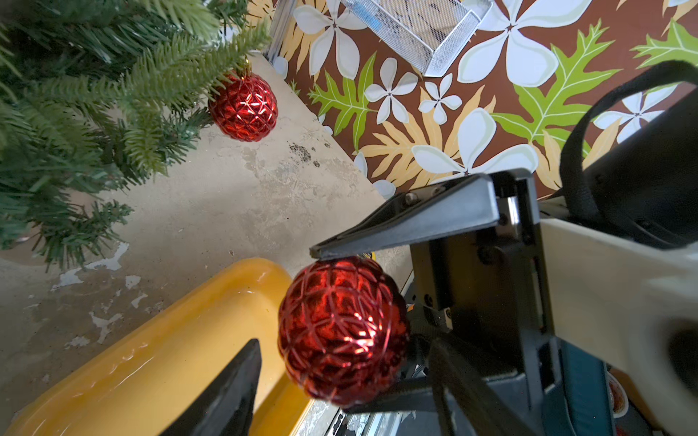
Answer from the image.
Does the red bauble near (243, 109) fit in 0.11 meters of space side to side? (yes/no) Yes
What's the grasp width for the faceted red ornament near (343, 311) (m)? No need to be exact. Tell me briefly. Maybe 0.06 meters.
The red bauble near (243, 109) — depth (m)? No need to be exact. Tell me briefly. 0.20 meters from the camera.
